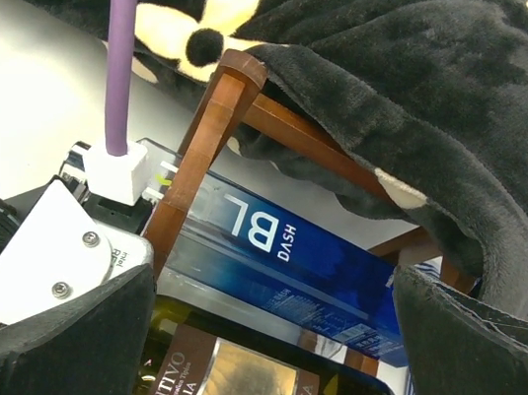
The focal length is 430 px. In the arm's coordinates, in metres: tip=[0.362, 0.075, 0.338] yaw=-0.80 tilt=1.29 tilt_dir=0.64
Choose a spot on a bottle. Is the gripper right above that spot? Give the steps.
Bottle: pixel (232, 385)
Spot straight below the gripper: (178, 325)
Error right in the picture ~ 0.035 m
Error up in the picture ~ -0.036 m
Picture right, in the arm's axes = (cos(yaw), sin(yaw)) = (cos(-0.80), sin(-0.80)) = (0.697, -0.717)
Picture up, in the arm's axes = (-sin(yaw), cos(yaw)) = (0.717, 0.697)
Move = error right * picture right + error up * picture up = 0.035 * (0.697, -0.717) + (-0.036) * (0.717, 0.697) = (-0.001, -0.050) m
Target = tip + move = (0.362, 0.075) + (-0.001, -0.050) = (0.361, 0.025) m
Length of the move = sqrt((-0.001)**2 + (-0.050)**2) = 0.050 m
Lined up (within 0.02 m)? 0.050 >= 0.02, so no
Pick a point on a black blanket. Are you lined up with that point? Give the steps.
Black blanket: pixel (456, 80)
Spot straight below the gripper: (178, 325)
Error right in the picture ~ 0.115 m
Error up in the picture ~ 0.125 m
Picture right, in the arm's axes = (cos(yaw), sin(yaw)) = (cos(-0.80), sin(-0.80)) = (0.697, -0.717)
Picture up, in the arm's axes = (-sin(yaw), cos(yaw)) = (0.717, 0.697)
Move = error right * picture right + error up * picture up = 0.115 * (0.697, -0.717) + 0.125 * (0.717, 0.697) = (0.170, 0.005) m
Target = tip + move = (0.362, 0.075) + (0.170, 0.005) = (0.532, 0.080) m
Length of the move = sqrt(0.170**2 + 0.005**2) = 0.170 m
Lined up (within 0.02 m)? 0.170 >= 0.02, so no
